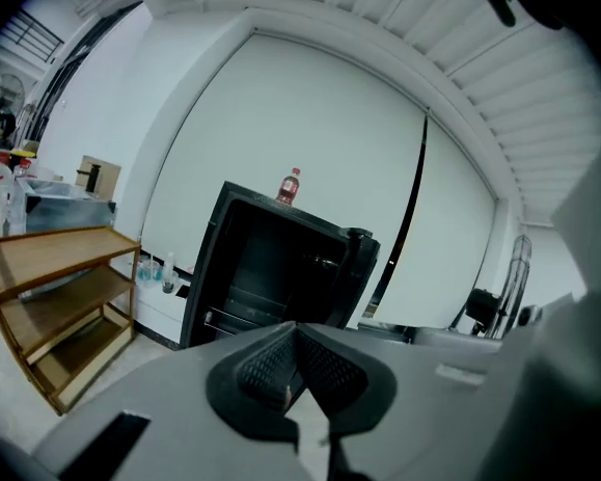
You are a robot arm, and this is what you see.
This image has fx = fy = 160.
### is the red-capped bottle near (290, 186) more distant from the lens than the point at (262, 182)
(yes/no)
no

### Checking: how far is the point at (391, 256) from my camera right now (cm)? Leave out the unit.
106.7

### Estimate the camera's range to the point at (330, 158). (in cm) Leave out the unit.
94.2

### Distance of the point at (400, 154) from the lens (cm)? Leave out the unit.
101.9

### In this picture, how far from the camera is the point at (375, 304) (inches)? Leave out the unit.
42.9

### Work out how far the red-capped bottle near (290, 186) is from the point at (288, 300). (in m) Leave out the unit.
0.502

